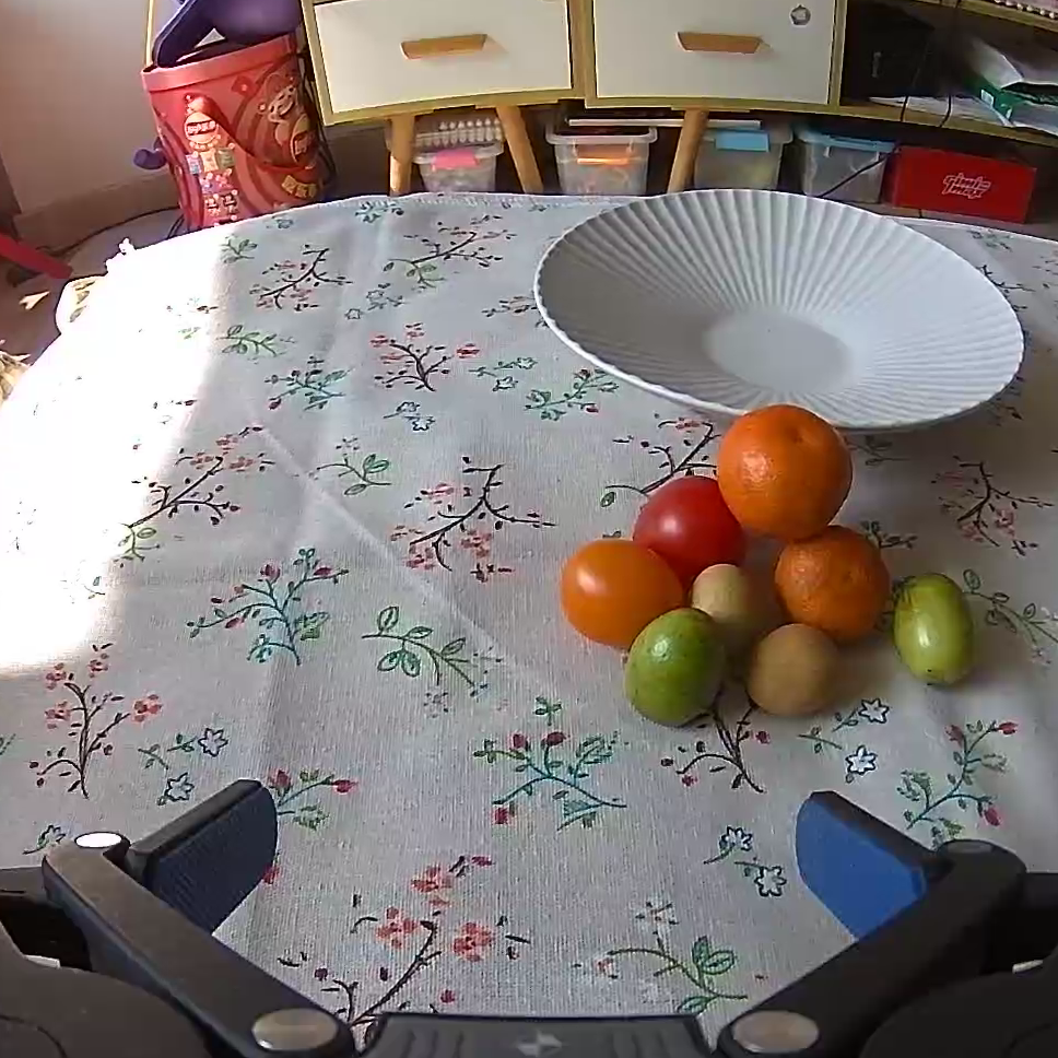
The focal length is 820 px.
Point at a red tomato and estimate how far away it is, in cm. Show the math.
Pixel: (685, 522)
Edges: (662, 488), (706, 567)
Size in the image = sqrt((706 - 662)**2 + (567 - 488)**2) = 90 px
True size ~ 2.9 cm
Distance = focal length * true size / size in the image = 820 * 2.9 / 90 = 26.4 cm
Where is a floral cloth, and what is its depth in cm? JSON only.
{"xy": [267, 527], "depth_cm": 28.9}
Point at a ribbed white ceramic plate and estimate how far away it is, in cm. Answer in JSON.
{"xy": [728, 300], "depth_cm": 36.1}
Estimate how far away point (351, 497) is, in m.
0.298
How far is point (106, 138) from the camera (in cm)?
122.2
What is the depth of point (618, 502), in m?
0.288
